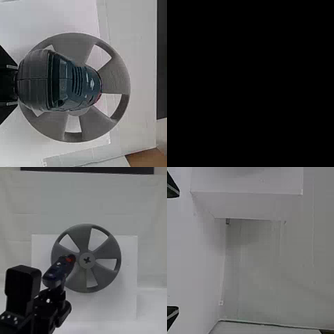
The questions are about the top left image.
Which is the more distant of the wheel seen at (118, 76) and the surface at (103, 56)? It would be the surface at (103, 56).
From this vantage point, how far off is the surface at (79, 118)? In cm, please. Looks like 39.3 centimetres.
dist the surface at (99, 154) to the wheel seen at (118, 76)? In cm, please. Looks like 106.4 centimetres.
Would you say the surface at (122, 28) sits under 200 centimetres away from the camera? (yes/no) Yes
